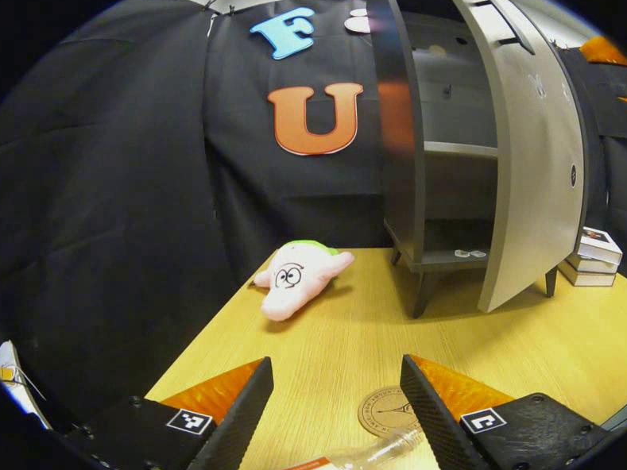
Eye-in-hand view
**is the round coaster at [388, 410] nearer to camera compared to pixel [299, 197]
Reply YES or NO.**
YES.

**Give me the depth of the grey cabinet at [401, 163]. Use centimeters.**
41 cm.

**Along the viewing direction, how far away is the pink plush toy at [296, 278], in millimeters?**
465 mm.

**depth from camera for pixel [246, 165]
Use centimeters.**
81 cm.

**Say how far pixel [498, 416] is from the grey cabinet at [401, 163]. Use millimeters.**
434 mm.

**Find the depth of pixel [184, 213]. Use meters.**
0.74 m.

